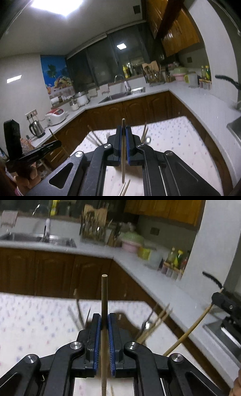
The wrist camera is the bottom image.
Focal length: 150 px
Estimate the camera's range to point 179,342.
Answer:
That's 0.21 meters.
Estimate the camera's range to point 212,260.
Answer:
That's 0.77 meters.
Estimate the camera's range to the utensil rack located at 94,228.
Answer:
That's 1.44 meters.
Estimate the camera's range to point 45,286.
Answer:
That's 1.23 meters.
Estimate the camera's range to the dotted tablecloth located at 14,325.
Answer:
That's 0.38 meters.
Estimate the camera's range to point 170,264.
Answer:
That's 1.26 meters.
